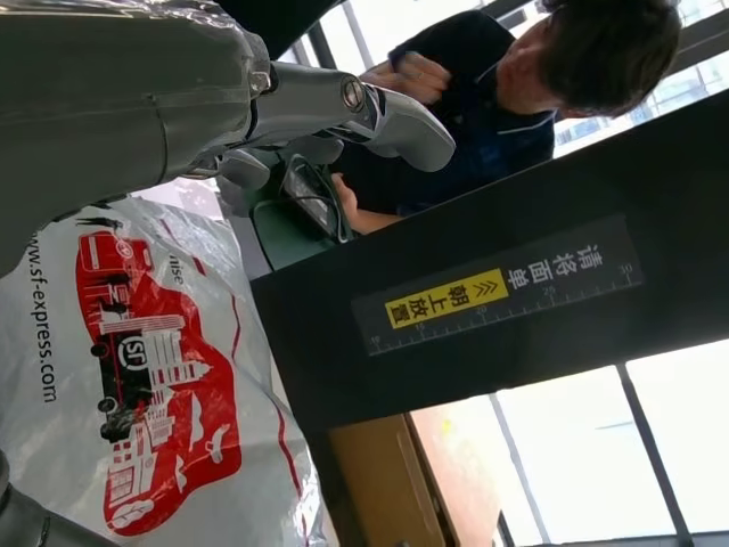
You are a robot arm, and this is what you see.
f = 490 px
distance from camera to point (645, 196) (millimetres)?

319 millimetres

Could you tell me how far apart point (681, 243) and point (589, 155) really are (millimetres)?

77 millimetres

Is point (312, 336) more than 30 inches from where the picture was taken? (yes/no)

No

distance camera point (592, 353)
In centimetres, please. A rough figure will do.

34 centimetres

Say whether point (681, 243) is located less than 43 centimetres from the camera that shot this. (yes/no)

Yes

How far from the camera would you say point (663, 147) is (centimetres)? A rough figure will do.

31 centimetres

